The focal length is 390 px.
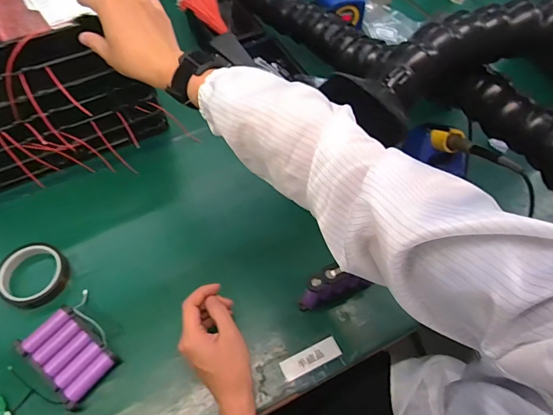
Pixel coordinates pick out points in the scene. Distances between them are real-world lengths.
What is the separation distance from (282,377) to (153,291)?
223mm

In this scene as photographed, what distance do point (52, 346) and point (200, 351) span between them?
20.7 cm

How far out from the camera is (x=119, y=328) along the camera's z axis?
535 mm

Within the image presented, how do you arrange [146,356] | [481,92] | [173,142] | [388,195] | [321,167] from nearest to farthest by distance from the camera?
[388,195] → [321,167] → [146,356] → [481,92] → [173,142]

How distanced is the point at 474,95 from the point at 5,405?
772 millimetres

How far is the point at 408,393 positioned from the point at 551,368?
448 millimetres

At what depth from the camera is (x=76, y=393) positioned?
18.22 inches

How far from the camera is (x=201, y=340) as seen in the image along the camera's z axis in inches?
17.49

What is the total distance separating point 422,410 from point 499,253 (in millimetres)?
437

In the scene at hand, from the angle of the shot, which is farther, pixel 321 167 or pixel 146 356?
pixel 146 356

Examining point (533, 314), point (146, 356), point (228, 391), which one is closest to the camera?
point (533, 314)

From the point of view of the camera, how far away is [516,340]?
9.20 inches

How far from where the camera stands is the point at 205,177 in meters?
0.773

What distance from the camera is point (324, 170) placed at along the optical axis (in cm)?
33.2

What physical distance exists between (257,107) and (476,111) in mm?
421

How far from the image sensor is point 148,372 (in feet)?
1.667

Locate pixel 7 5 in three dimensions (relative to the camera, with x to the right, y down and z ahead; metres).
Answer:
(-0.423, -0.318, 0.601)

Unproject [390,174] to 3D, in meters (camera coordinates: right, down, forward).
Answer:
(0.087, -0.025, 0.301)

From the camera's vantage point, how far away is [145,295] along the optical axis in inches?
22.32

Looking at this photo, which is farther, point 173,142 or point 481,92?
point 173,142

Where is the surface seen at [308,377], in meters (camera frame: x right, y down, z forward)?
(0.041, 0.222, 0.510)

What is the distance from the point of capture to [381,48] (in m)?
0.651
